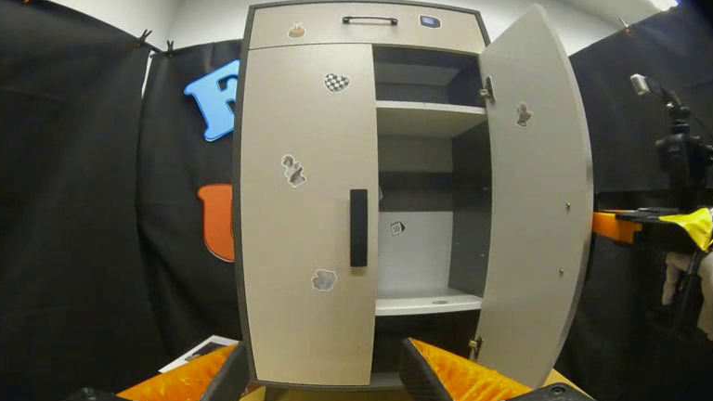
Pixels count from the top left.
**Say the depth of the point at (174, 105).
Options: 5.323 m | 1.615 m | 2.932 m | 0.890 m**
0.890 m

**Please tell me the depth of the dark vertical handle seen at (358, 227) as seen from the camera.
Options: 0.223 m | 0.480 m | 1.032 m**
0.480 m

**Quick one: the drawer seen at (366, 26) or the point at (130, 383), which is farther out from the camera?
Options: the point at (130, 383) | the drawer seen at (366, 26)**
the point at (130, 383)

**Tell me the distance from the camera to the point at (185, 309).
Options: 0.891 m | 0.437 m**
0.891 m

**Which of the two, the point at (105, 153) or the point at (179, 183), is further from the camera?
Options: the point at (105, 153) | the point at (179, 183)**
the point at (179, 183)

